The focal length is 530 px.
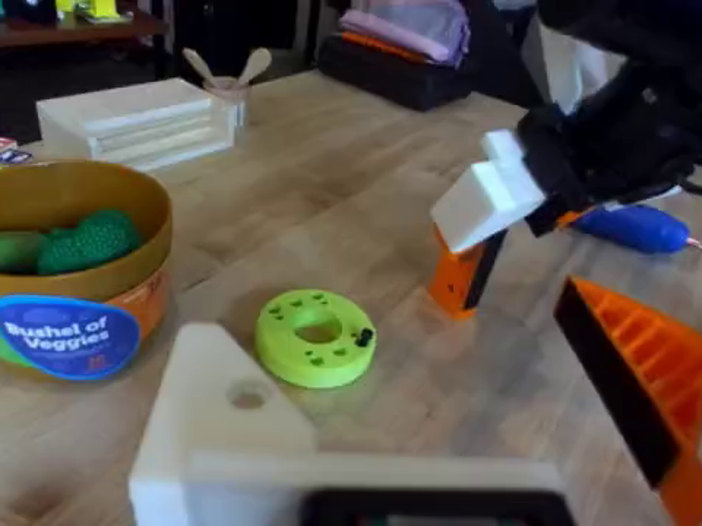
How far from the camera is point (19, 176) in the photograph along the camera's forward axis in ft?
1.175

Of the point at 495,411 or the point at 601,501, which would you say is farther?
the point at 495,411

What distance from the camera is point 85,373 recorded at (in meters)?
0.325

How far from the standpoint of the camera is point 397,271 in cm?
49.9

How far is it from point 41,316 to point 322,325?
194mm

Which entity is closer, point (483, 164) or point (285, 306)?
point (483, 164)

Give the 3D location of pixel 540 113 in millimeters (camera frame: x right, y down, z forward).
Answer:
(109, -87, 317)

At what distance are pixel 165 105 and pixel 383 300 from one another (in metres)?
0.359

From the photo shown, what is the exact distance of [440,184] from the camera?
66.5 cm

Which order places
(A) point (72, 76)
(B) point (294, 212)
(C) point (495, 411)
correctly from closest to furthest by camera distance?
1. (C) point (495, 411)
2. (B) point (294, 212)
3. (A) point (72, 76)

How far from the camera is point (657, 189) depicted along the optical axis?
1.040ft

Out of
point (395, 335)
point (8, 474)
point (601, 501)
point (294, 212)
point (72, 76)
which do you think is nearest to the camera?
point (8, 474)

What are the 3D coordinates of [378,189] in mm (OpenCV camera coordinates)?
(31, -87, 632)

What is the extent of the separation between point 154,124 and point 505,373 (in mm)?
454

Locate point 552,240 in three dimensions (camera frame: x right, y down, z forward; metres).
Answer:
(0.215, -0.024, 0.590)

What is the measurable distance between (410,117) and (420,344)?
51.9 centimetres

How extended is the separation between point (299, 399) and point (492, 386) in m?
0.144

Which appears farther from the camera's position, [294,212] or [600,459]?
[294,212]

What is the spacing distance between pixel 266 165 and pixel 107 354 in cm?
36.0

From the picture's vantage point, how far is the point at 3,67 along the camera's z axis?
2.998m

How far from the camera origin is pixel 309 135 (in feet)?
2.407

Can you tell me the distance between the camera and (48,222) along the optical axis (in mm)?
381

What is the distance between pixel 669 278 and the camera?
567 millimetres
